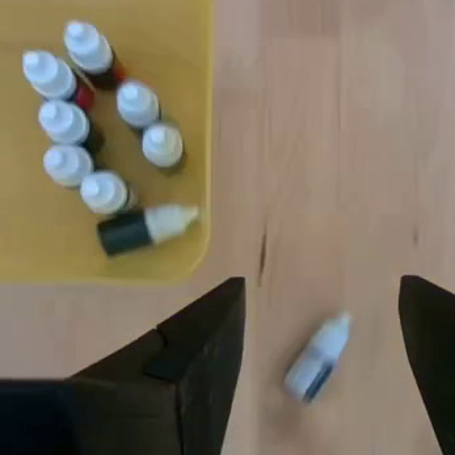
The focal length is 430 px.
Input: Would a 40 millimetres gap between the fingers be wide enough for the tiny white-capped dropper bottle near 308,374?
Output: Yes.
Input: Keeping the camera still, which direction would the tiny white-capped dropper bottle near 308,374 have to move to be centred left-to-right in the image? Answer left or right.
Output: left
